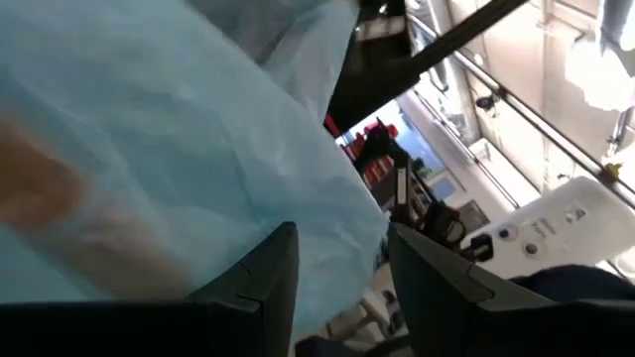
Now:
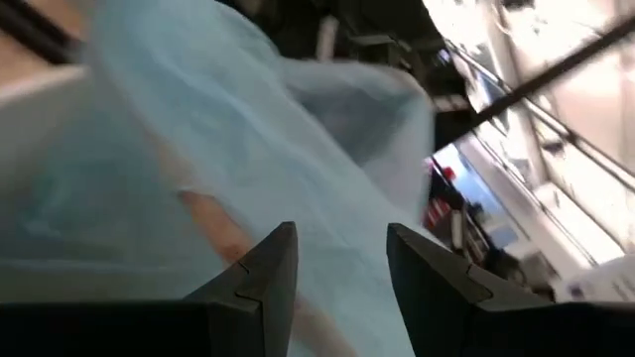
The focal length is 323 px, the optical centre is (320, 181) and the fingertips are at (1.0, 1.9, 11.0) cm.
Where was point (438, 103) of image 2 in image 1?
[369, 27]
